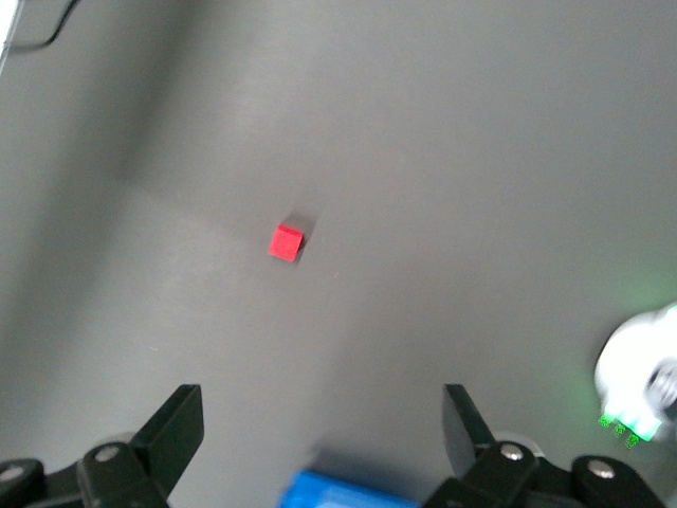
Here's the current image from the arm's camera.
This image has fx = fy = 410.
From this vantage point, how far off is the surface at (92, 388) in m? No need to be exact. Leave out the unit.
0.62
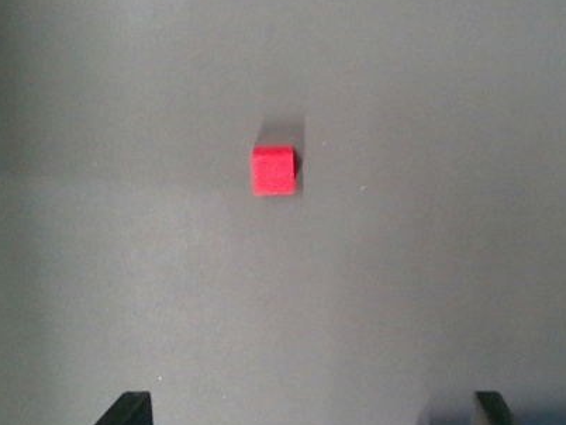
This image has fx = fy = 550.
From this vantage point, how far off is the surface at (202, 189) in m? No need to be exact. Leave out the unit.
0.51
